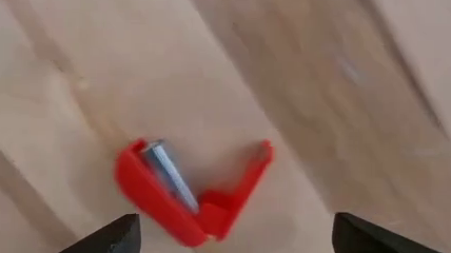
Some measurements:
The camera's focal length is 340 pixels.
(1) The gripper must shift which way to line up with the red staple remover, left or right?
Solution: left
